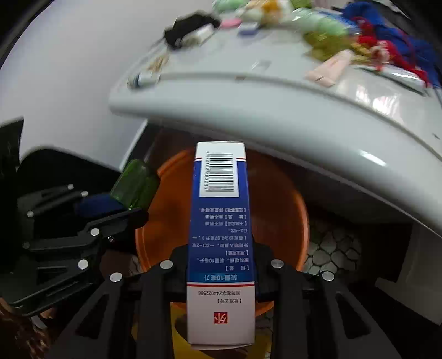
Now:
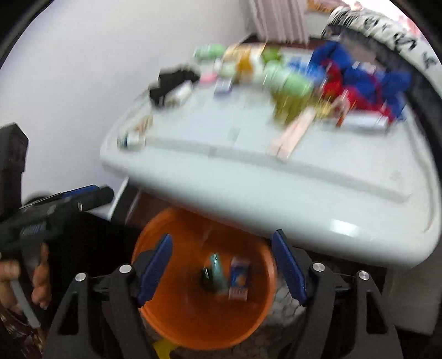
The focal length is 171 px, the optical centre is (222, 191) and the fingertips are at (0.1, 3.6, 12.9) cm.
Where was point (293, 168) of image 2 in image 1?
[335, 100]
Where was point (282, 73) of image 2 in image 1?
[315, 14]
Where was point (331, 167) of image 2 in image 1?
[376, 107]
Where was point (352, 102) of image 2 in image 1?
[391, 54]
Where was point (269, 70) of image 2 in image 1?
[300, 12]
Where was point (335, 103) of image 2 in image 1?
[374, 50]
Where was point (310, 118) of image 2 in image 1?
[349, 57]
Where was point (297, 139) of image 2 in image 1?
[338, 73]
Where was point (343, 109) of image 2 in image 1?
[382, 57]
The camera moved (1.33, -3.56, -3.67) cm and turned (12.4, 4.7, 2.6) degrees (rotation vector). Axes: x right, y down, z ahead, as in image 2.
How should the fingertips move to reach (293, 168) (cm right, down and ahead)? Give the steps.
In image 1: (335, 100)
Lens distortion: too large to triangulate
Estimated depth ≈ 17.4 cm
Right of the camera ≈ 7.8 cm
Down from the camera ≈ -2.6 cm
Offset = (right, down, depth) − fingertips = (7.8, -2.6, 17.4) − (0.1, 3.6, 12.9) = (7.7, -6.2, 4.5) cm
Between the fingers? no
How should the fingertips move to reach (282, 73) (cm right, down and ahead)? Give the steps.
In image 1: (315, 14)
Lens distortion: too large to triangulate
Estimated depth ≈ 20.1 cm
Right of the camera ≈ 9.1 cm
Down from the camera ≈ -18.1 cm
Offset = (right, down, depth) − fingertips = (9.1, -18.1, 20.1) − (0.1, 3.6, 12.9) = (9.0, -21.7, 7.2) cm
Between the fingers? no
